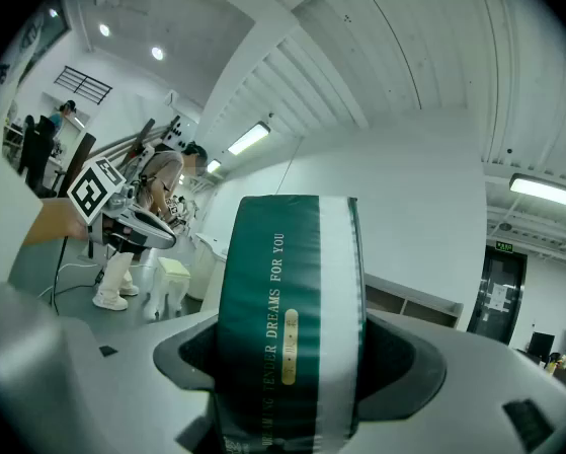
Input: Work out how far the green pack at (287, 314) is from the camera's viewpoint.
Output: Approximately 2.9 inches.
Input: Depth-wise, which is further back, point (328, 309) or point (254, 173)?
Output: Point (254, 173).
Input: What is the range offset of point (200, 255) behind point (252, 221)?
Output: Approximately 63.4 inches.
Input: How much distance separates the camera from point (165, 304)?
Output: Approximately 51.1 inches.
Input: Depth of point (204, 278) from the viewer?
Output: Approximately 65.3 inches.
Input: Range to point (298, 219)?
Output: Approximately 3.9 inches.
